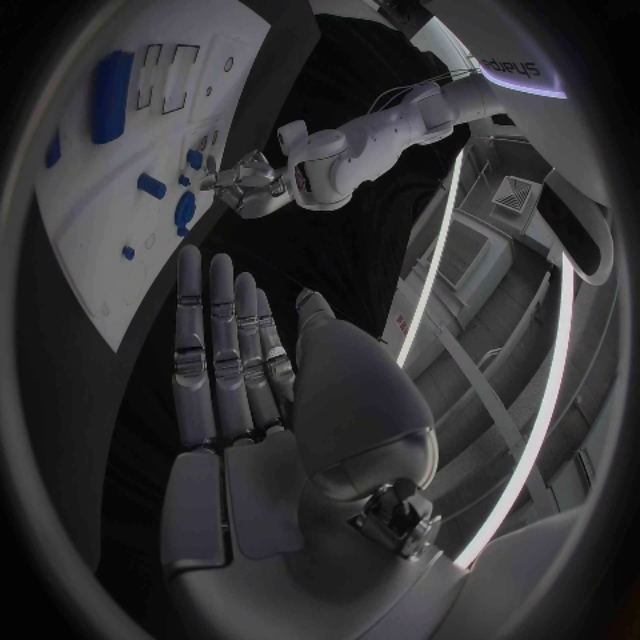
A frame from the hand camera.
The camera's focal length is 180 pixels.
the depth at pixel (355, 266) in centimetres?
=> 113.8 cm.
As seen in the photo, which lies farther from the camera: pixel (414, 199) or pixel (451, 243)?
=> Pixel (451, 243).
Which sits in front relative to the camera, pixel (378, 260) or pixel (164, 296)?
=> Pixel (164, 296).
